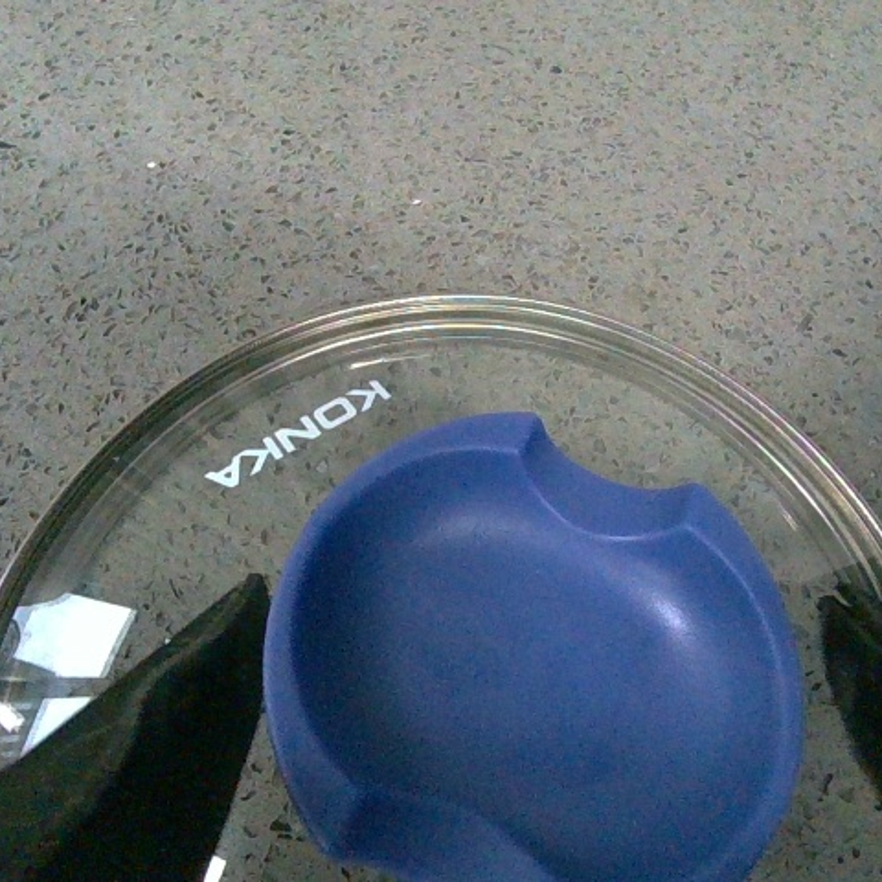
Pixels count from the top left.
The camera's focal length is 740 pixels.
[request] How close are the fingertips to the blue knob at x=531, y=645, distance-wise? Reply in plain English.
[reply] The Euclidean distance from the gripper fingertips to the blue knob at x=531, y=645 is 1.5cm.
